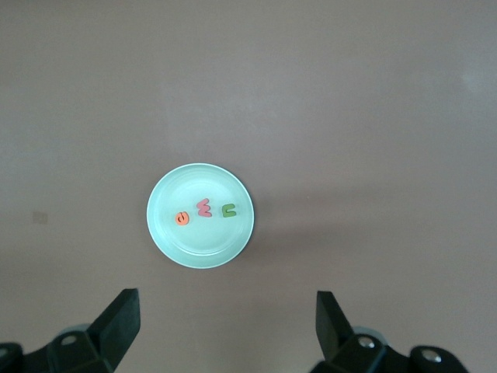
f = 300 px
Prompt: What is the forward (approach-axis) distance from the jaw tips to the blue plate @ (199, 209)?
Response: ~0.408 metres

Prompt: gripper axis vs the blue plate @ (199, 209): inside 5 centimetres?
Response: no

